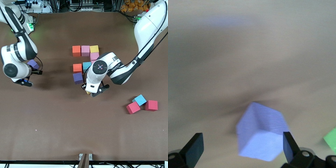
Query: Could you check which is nearer to the camera, the point at x=295, y=78 or the loose purple block @ x=260, y=134?
Result: the loose purple block @ x=260, y=134
Query: Is it the point at x=171, y=21 or the point at x=173, y=89 that's farther from the camera?
Result: the point at x=173, y=89
Query: is the point at x=333, y=83 closer than 0.5 m to the camera
Write 1 for yes and 0 for no.
Result: 1
Query: What's the camera depth reading for the point at x=186, y=22?
Result: 0.151 m
Query: What depth would a depth sensor at the camera report for the point at x=183, y=117?
Result: 0.218 m
